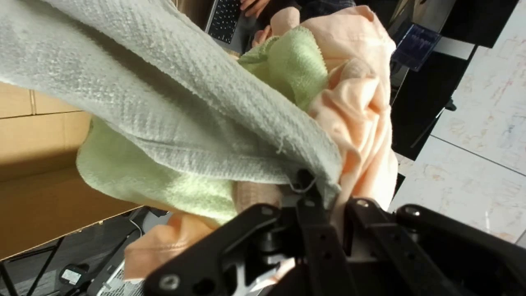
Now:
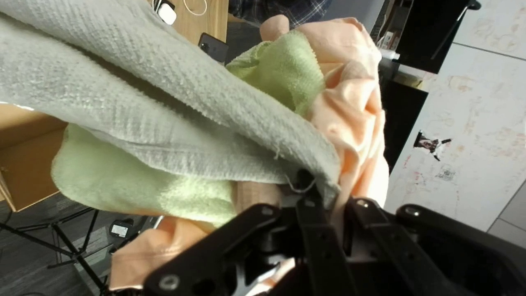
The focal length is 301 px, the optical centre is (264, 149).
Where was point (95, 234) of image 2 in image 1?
[43, 278]
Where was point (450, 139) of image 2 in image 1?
hidden
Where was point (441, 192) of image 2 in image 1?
hidden
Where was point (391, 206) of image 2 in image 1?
hidden
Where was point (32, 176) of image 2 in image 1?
[6, 226]
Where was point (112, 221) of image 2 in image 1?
[65, 265]
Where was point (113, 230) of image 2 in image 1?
[64, 275]
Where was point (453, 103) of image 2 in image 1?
[426, 190]
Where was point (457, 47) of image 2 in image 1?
[433, 139]
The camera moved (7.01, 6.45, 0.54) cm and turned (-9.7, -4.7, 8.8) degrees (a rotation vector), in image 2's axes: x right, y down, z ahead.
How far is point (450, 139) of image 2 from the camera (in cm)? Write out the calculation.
In image 1: hidden, so can't triangulate
Estimated depth ≈ 262.5 cm
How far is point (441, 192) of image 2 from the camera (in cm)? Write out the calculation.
In image 1: hidden, so can't triangulate
Estimated depth ≈ 277.4 cm
